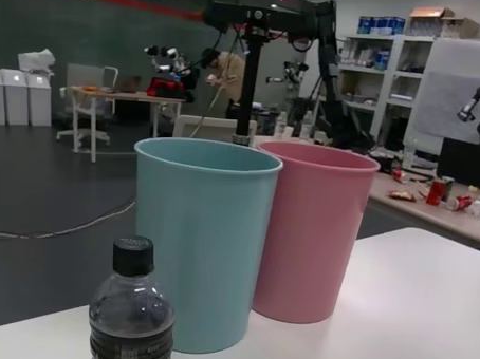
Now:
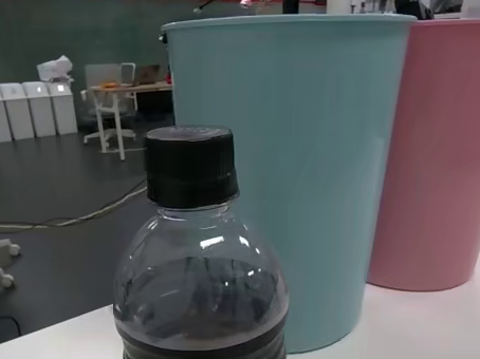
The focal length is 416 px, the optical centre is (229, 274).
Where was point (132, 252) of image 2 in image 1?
[101, 289]
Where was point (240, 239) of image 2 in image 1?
[153, 289]
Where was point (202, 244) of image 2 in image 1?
[135, 290]
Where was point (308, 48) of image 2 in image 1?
[211, 183]
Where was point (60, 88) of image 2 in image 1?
[39, 80]
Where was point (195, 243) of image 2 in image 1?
[131, 290]
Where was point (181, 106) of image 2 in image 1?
[140, 193]
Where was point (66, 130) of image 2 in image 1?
[39, 122]
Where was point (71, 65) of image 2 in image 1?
[53, 60]
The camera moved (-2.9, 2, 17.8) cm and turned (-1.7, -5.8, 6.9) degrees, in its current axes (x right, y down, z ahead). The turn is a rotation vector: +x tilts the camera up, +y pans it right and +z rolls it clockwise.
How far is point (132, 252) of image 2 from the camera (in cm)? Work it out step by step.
Match in image 1: (101, 289)
Lens distortion: small
Without the rotation = (101, 289) rotated by (1.7, 5.8, -6.9) degrees = (148, 289)
Shift in y = 289 - 252 = 37 px
Pixels from centre = 289 - 274 = 15 px
Depth = (focal length * move down - pixels from centre * move ahead) / shift = (416 * 2 - 15 * 17.8) / 37 = (832 - 267) / 37 = 565 / 37 = 15.3 cm
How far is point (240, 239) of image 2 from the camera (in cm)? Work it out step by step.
Match in image 1: (153, 289)
Lens distortion: small
Without the rotation = (153, 289) rotated by (1.7, 5.8, -6.9) degrees = (197, 283)
Shift in y = 283 - 239 = 44 px
Pixels from centre = 283 - 274 = 9 px
Depth = (focal length * move down - pixels from centre * move ahead) / shift = (416 * 2 - 9 * 17.8) / 44 = (832 - 160.2) / 44 = 671.8 / 44 = 15.3 cm
